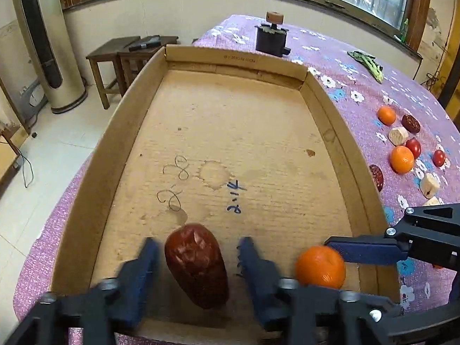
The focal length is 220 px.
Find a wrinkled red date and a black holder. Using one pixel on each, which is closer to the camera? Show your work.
Wrinkled red date: pixel (196, 268), depth ~ 9.6 cm
Black holder: pixel (272, 38), depth ~ 31.3 cm
Comparison: 9.6 < 31.3
Closer to the camera: wrinkled red date
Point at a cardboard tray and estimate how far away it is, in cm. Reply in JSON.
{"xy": [146, 72], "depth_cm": 19.9}
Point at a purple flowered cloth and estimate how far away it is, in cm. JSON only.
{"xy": [366, 72], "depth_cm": 36.5}
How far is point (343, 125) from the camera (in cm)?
17.4
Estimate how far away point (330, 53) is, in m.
0.406
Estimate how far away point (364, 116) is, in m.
0.246
